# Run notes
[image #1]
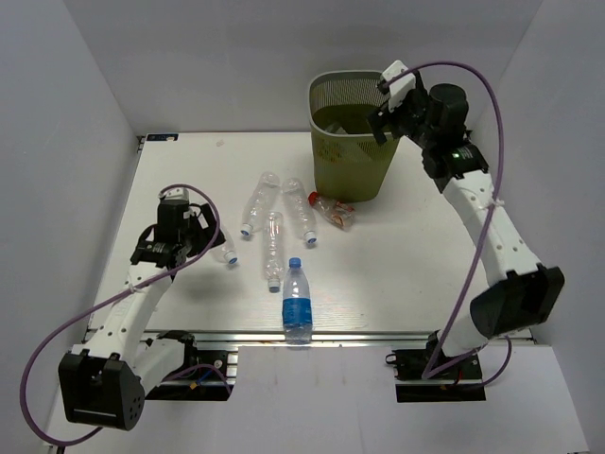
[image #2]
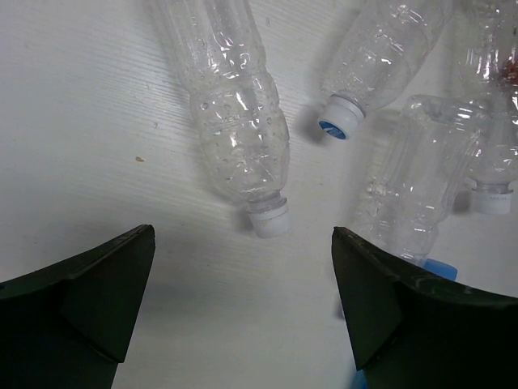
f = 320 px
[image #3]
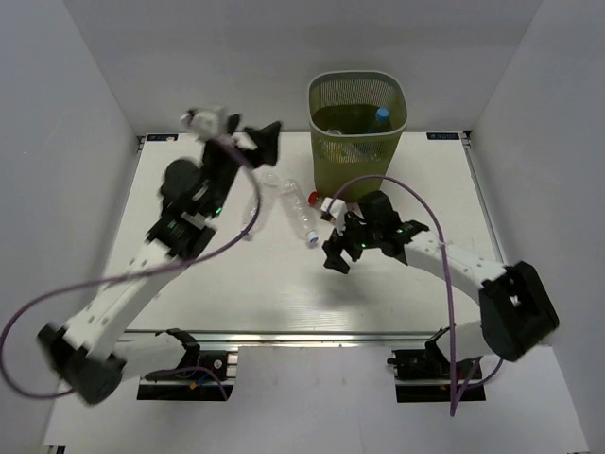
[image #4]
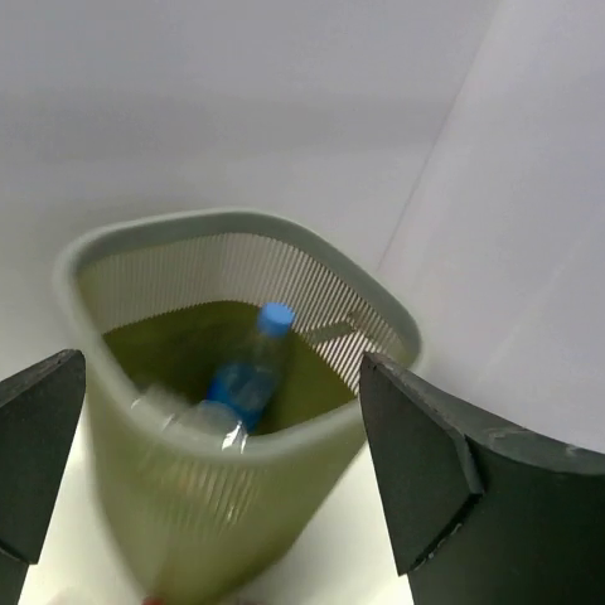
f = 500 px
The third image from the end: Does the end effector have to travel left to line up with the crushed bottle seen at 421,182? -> no
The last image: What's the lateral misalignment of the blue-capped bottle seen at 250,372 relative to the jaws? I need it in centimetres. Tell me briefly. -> Best guess: 1.7 cm right.
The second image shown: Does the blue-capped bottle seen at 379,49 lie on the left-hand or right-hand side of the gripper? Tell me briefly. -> Looks like right.
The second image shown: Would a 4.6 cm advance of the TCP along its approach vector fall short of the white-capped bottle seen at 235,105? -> yes
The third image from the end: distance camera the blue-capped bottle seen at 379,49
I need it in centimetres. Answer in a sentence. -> I'd estimate 23.7 cm.
